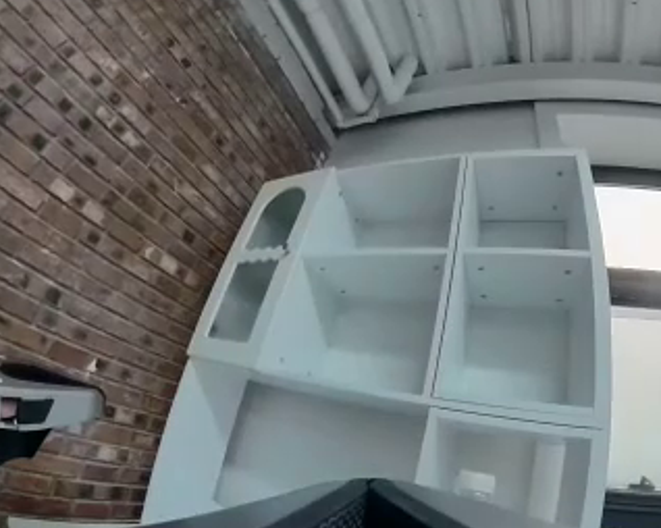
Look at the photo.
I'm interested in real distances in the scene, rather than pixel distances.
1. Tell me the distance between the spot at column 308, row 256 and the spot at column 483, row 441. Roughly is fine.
~26 in
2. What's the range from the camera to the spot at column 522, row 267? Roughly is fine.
~23 in
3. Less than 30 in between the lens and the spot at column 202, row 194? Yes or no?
no
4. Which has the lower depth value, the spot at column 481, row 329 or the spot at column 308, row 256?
the spot at column 481, row 329
